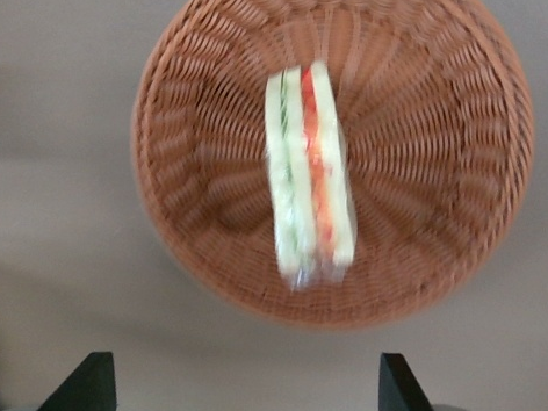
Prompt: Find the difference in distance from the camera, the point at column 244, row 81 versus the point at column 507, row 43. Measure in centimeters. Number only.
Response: 7.6

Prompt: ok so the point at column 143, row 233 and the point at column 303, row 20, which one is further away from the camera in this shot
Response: point at column 143, row 233

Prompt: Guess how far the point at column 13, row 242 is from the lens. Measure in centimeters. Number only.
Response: 45.6

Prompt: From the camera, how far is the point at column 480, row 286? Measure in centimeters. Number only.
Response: 41.6

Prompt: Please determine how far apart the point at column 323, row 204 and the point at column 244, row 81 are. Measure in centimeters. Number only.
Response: 13.4

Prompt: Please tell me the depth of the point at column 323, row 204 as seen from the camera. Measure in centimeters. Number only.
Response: 28.9

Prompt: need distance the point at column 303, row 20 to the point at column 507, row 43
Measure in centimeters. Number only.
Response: 14.3

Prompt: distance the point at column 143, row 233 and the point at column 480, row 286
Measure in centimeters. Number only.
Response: 32.4

